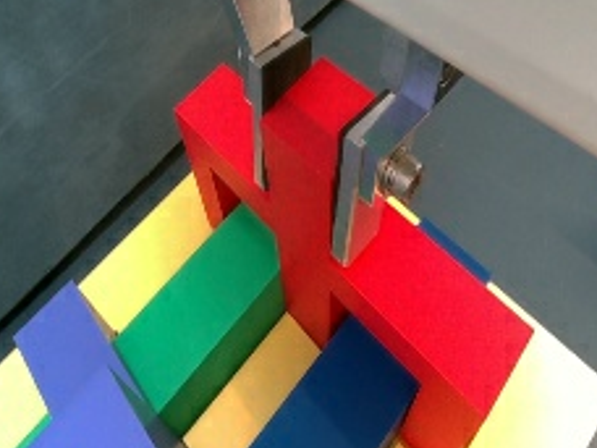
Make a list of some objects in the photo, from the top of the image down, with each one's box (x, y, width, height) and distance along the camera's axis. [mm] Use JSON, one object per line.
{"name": "green block", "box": [115, 207, 168, 228], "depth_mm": 183}
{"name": "dark blue block", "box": [419, 220, 73, 63], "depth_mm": 188}
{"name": "purple block", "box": [16, 283, 123, 131], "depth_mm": 173}

